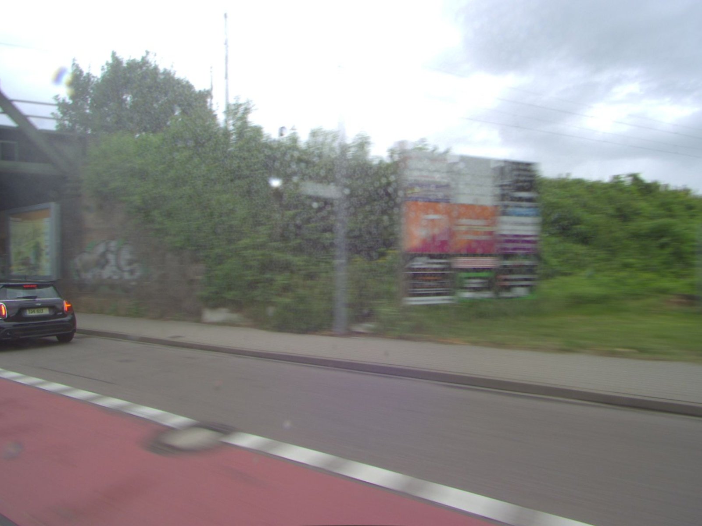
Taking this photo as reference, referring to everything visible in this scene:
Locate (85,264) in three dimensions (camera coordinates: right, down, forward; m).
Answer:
(-9.60, 0.04, 15.57)

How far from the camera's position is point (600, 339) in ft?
25.8

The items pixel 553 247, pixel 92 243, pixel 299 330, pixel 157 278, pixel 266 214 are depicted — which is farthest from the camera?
pixel 553 247

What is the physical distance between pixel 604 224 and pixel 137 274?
20488mm

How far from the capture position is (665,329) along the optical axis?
343 inches

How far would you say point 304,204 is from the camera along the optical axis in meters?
15.4

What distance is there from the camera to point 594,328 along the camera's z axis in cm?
881

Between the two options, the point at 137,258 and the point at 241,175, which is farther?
the point at 241,175

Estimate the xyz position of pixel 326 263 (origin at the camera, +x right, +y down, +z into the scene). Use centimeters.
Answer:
(-78, 0, 1346)

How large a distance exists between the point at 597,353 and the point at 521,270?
4.00m

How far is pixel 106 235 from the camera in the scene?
14846 millimetres

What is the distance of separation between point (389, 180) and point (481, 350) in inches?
429

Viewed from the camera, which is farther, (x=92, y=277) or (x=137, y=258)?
(x=92, y=277)

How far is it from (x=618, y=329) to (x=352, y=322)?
5.54 metres

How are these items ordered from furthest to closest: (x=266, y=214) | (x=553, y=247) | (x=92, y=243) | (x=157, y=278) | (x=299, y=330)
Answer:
(x=553, y=247), (x=92, y=243), (x=266, y=214), (x=157, y=278), (x=299, y=330)

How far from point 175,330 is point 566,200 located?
17.5 metres

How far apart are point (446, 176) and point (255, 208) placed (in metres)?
6.95

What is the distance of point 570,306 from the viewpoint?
37.7 feet

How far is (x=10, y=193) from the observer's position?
21.6 m

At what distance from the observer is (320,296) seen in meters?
10.8

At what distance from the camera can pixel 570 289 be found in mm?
11778

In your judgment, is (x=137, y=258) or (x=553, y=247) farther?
(x=553, y=247)

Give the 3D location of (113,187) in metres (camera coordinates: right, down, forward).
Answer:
(-7.84, -2.40, 14.28)
